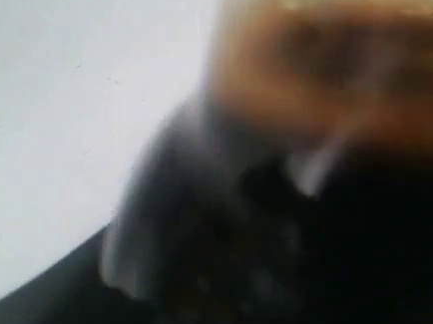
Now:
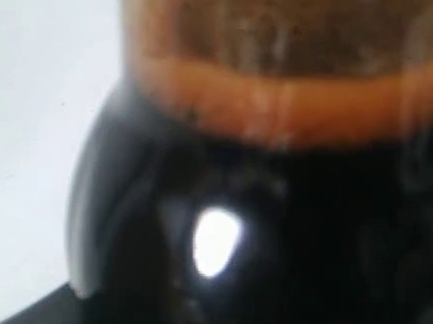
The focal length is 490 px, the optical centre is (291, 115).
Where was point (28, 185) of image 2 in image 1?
[38, 143]
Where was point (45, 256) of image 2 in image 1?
[47, 217]
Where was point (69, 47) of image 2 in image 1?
[95, 12]
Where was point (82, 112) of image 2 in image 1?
[101, 79]
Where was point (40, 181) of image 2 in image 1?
[51, 141]
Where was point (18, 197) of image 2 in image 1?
[27, 153]
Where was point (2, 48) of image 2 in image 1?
[28, 0]
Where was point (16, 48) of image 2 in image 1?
[42, 3]
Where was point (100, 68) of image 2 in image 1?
[124, 38]
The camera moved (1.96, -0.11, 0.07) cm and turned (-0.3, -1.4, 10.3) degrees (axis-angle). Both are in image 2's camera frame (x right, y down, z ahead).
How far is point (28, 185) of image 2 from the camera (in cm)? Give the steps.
Same point in image 1: (38, 143)
Lens distortion: small
With the camera's turn undone = (38, 143) rotated by (0.3, 1.4, -10.3) degrees = (62, 183)
Disparity in x = 62 - 28 = 34 px
Pixels from centre = 62 - 291 = -229 px
Depth = (focal length * move right - pixels from centre * move ahead) / disparity = (490 * 1.96 - (-229) * 0.07) / 34 = (960.4 - (-16.03)) / 34 = 976.43 / 34 = 28.7 cm
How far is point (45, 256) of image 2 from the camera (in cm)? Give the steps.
Same point in image 1: (47, 217)
Lens distortion: small
With the camera's turn undone = (47, 217) rotated by (0.3, 1.4, -10.3) degrees = (84, 254)
Disparity in x = 84 - 45 = 39 px
Pixels from centre = 84 - 291 = -207 px
Depth = (focal length * move right - pixels from centre * move ahead) / disparity = (490 * 1.96 - (-207) * 0.07) / 39 = (960.4 - (-14.49)) / 39 = 974.89 / 39 = 25.0 cm
